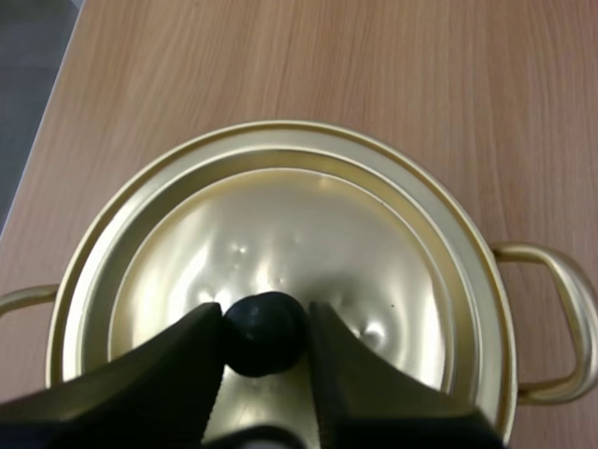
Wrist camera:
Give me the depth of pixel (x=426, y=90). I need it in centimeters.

23.2 cm.

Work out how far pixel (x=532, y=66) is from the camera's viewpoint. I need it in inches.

9.0 in.

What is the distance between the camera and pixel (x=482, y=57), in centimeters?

23.4 cm.

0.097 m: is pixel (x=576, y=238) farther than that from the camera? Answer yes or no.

Yes.

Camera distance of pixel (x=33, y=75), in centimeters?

121.4 cm.

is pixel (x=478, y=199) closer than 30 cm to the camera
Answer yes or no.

Yes.

